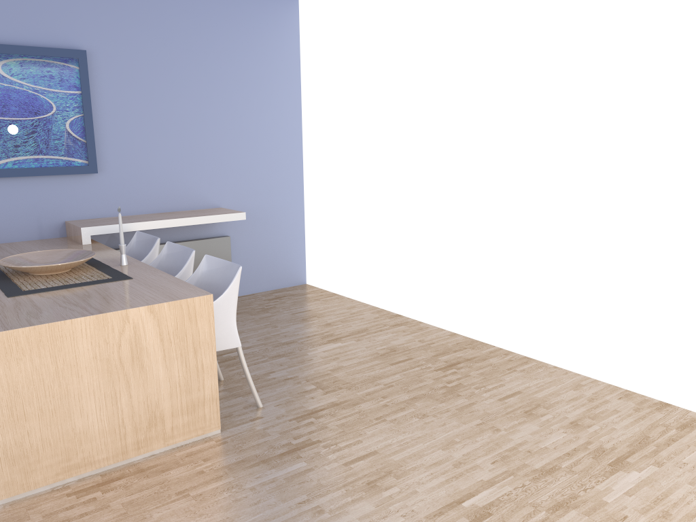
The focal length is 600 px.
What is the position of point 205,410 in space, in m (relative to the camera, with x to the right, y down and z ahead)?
(-0.70, 0.73, 2.95)

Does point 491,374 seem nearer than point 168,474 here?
No

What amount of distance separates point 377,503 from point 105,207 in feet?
11.2

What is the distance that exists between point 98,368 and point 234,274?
913 millimetres

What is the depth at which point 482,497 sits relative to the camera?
2456mm

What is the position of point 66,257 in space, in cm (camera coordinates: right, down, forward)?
(-167, -2, 357)

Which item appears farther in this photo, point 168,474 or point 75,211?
point 75,211

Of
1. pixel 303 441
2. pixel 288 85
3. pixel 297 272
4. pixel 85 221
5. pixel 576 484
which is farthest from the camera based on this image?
pixel 297 272

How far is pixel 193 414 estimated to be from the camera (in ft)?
9.56

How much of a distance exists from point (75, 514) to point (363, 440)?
1284mm

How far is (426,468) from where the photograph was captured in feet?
8.77

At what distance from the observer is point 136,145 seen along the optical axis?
15.9ft

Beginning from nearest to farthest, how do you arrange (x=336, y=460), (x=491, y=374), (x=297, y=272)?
(x=336, y=460)
(x=491, y=374)
(x=297, y=272)

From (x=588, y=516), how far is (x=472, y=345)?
1.94m

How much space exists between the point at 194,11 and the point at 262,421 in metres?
3.51

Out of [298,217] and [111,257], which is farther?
[298,217]

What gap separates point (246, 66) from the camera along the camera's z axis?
5316 millimetres

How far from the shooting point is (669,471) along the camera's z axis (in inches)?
103

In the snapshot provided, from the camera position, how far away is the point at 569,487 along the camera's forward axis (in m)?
2.51

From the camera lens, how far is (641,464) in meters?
2.68

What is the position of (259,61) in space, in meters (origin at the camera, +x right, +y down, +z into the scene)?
(-0.79, -1.78, 5.39)

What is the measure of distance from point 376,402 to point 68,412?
5.14ft

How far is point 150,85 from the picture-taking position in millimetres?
4836
